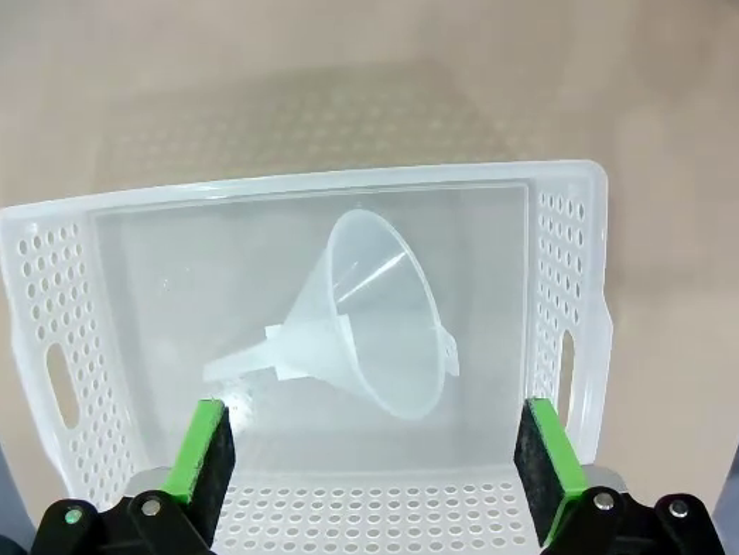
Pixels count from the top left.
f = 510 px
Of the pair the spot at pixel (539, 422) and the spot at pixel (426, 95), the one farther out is the spot at pixel (426, 95).
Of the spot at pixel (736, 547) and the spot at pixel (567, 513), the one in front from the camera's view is the spot at pixel (567, 513).
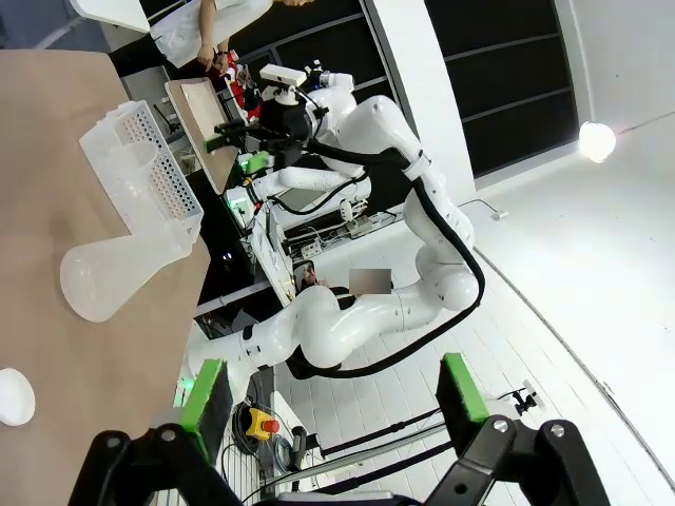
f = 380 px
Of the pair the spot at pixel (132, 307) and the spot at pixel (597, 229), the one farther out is the spot at pixel (597, 229).
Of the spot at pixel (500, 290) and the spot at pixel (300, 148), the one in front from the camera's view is the spot at pixel (300, 148).
